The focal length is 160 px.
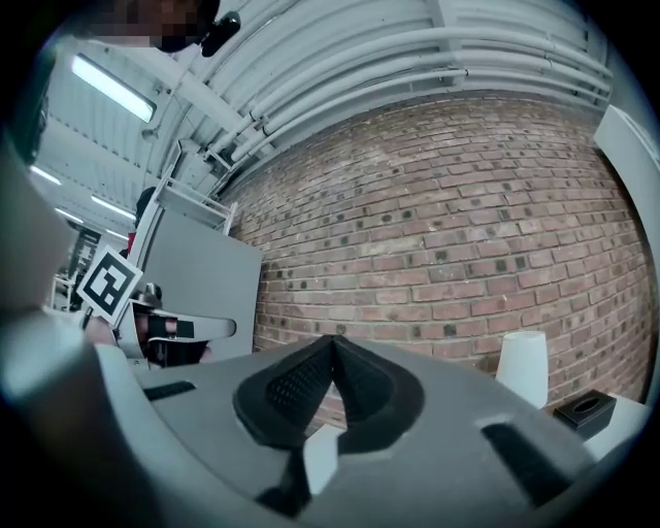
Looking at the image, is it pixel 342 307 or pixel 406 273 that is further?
pixel 342 307

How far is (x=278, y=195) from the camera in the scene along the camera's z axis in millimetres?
1012

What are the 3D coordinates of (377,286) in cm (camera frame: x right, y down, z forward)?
(16.4, 9.8, 52.5)

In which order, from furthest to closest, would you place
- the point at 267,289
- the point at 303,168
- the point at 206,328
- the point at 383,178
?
the point at 303,168, the point at 267,289, the point at 383,178, the point at 206,328

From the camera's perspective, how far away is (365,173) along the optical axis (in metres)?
0.701

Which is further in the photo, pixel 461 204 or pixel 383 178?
pixel 383 178

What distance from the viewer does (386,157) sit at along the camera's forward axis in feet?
2.204

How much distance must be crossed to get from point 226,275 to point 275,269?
26.3 centimetres

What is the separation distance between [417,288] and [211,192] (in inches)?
92.55

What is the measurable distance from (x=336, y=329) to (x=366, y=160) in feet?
2.669

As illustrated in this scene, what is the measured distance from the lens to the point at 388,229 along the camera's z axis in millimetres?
567

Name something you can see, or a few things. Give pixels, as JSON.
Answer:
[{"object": "strip light", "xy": [108, 88]}]

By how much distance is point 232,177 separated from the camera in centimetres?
168.8

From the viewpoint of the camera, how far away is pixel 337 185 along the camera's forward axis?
0.765 metres

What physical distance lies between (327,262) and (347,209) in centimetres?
25.6

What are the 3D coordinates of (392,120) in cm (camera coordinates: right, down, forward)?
(37.9, -85.4, 73.5)

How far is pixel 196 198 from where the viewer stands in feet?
2.948

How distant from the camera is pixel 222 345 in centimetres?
50.6
